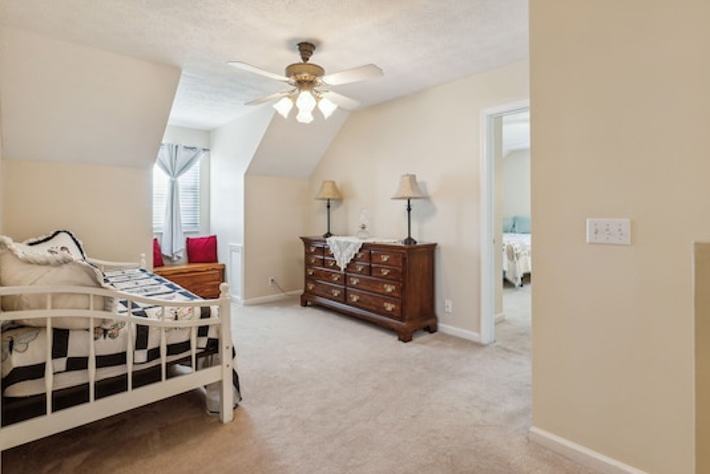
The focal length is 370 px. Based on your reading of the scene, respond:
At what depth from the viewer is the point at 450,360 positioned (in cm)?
299

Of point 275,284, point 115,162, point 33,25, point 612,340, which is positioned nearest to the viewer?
point 612,340

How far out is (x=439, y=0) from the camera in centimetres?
206

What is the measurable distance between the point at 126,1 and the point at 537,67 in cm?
228

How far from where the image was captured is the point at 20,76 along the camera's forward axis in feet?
8.55

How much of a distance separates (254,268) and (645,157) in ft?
13.6

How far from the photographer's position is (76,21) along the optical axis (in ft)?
7.41

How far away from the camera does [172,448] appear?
187cm

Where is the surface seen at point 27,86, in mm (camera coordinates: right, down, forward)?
(-2470, -1132, 2689)

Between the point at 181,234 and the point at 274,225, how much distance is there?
1223mm

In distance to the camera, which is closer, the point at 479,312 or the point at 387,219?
the point at 479,312

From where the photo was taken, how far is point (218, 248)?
5186 mm

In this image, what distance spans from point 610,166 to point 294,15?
190cm

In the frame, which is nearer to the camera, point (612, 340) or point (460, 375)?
point (612, 340)

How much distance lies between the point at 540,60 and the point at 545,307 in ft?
4.02

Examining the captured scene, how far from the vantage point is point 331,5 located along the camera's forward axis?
2.09m

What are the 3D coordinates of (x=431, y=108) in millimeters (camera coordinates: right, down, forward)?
(752, -1281, 3626)

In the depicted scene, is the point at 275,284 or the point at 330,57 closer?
the point at 330,57

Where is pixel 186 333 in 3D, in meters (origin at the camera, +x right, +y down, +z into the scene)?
(-0.92, 0.52, 2.03)

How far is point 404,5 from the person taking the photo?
212 centimetres

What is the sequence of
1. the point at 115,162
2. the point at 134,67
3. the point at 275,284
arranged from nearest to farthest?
the point at 134,67 < the point at 115,162 < the point at 275,284

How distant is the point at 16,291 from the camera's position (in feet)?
4.99

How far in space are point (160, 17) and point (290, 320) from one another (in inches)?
115
